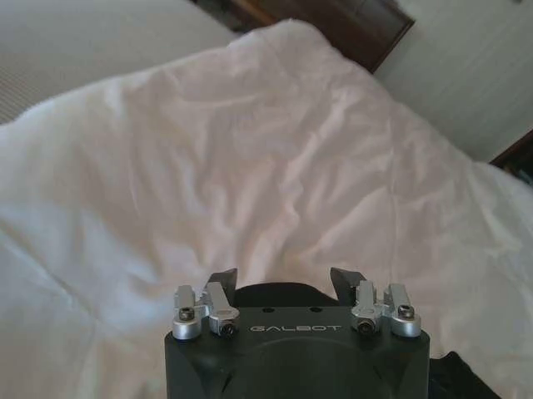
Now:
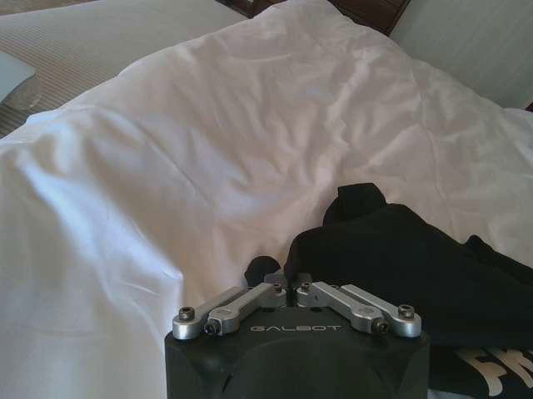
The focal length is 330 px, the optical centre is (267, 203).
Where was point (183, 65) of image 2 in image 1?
[104, 115]
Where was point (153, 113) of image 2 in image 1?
[28, 195]
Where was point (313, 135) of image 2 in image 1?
[259, 205]
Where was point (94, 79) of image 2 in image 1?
[29, 90]
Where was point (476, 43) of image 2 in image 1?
[458, 88]
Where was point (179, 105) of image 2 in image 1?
[76, 177]
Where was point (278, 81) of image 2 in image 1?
[234, 130]
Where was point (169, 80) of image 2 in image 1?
[72, 140]
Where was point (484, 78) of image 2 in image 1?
[462, 122]
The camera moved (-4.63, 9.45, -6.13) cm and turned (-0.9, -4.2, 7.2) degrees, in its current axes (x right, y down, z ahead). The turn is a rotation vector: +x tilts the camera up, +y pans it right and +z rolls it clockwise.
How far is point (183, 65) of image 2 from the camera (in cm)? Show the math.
Same point in image 1: (104, 115)
Lens distortion: small
Corrected for the turn = (104, 115) rotated by (0.9, 4.2, -7.2) degrees = (123, 132)
Shift in y = 132 - 65 = 67 px
Pixels from centre = 132 - 203 = -71 px
Depth = (focal length · move down - pixels from centre · move ahead) / shift = (330 · 9.45 - (-71) · (-6.13)) / 67 = (3118.5 - 435.23) / 67 = 2683.27 / 67 = 40.0 cm
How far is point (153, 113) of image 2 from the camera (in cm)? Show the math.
Same point in image 1: (28, 195)
Lens distortion: small
Corrected for the turn = (28, 195) rotated by (0.9, 4.2, -7.2) degrees = (64, 217)
Shift in y = 217 - 113 = 104 px
Pixels from centre = 217 - 203 = 14 px
Depth = (focal length · move down - pixels from centre · move ahead) / shift = (330 · 9.45 - 14 · (-6.13)) / 104 = (3118.5 - (-85.82)) / 104 = 3204.32 / 104 = 30.8 cm
